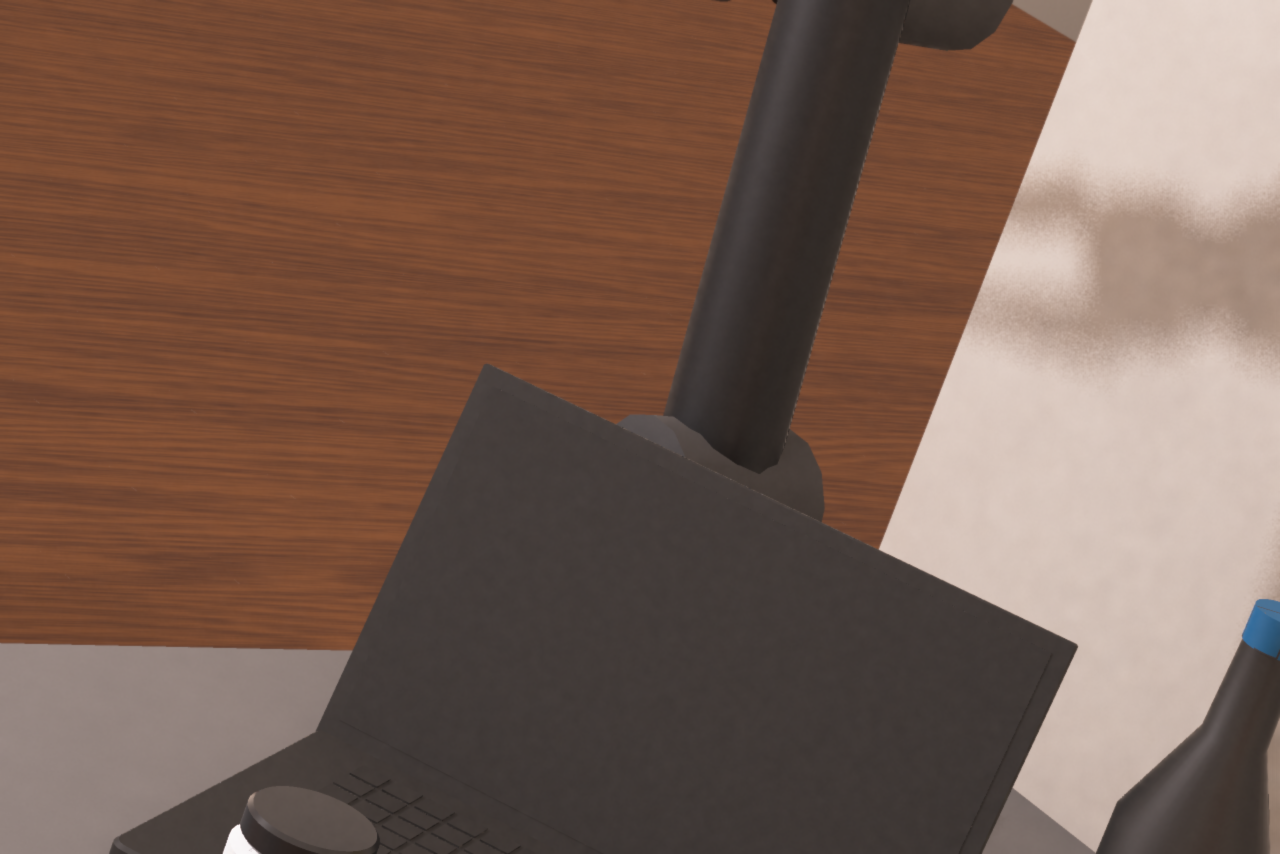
<question>Is the point at (119, 273) at a shallower depth than the point at (735, 628)? Answer yes or no.</question>
<answer>no</answer>
<question>Work out how far the point at (139, 841) is from the camera's viewpoint.</question>
<answer>2.08 meters</answer>
<question>Estimate the distance that separates the point at (672, 749) and the point at (442, 478).</question>
<answer>0.18 meters</answer>
<question>Estimate the camera's range to the point at (632, 311).</question>
<answer>5.50 meters</answer>
<question>What's the distance between the point at (119, 273) and the point at (632, 311)?</question>
<answer>0.78 meters</answer>
<question>Has the point at (821, 161) got more than 3 meters of space between it and the camera? Answer yes or no.</question>
<answer>no</answer>
